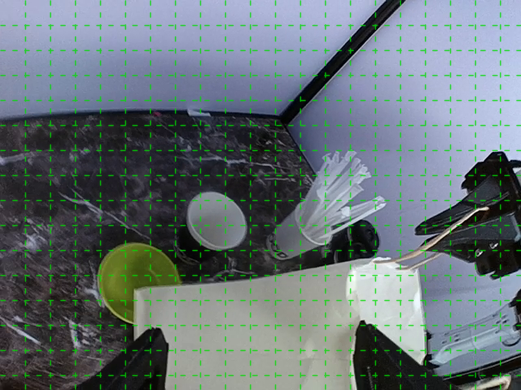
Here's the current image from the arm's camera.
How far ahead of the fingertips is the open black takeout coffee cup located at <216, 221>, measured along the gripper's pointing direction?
298 mm.
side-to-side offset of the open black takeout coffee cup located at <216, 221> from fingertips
Left by 60 mm.
